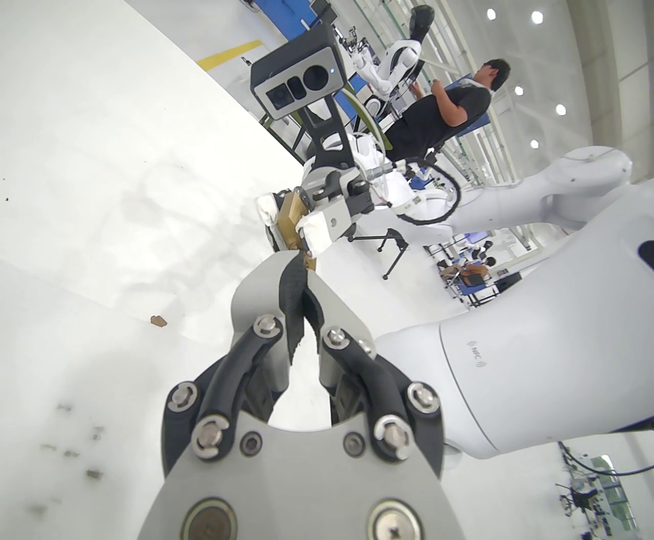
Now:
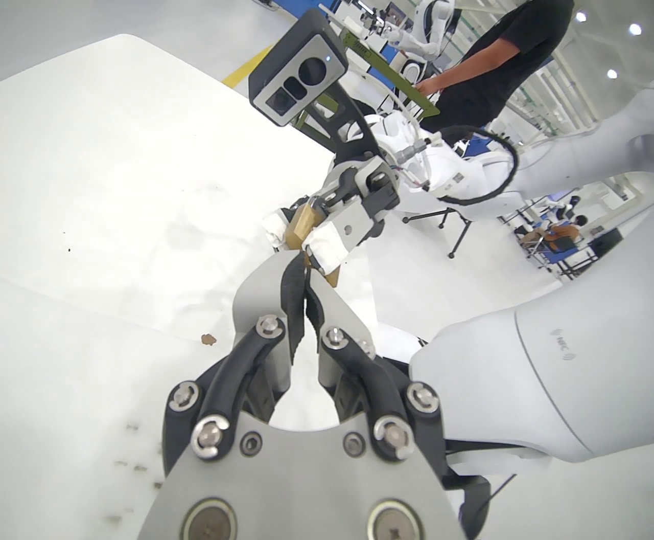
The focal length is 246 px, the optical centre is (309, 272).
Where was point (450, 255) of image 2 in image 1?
[384, 277]
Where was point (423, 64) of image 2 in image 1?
[384, 102]
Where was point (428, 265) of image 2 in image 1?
[365, 282]
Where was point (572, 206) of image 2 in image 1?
[485, 249]
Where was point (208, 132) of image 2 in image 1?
[179, 109]
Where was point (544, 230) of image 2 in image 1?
[461, 266]
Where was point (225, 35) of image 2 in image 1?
[200, 20]
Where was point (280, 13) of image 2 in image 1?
[260, 16]
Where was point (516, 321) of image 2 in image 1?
[440, 332]
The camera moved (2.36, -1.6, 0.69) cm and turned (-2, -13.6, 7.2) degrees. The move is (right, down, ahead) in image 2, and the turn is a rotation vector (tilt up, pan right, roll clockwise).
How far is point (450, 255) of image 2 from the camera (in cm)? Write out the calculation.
In image 1: (384, 277)
Lens distortion: small
Corrected for the turn = (384, 277) rotated by (2, 13.6, -7.2) degrees = (454, 254)
Disparity in x = 454 - 450 = 4 px, too small to triangulate
Estimated depth: about 245.4 cm
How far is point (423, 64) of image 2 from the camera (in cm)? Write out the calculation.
In image 1: (384, 102)
Lens distortion: too large to triangulate
Estimated depth: about 191.5 cm
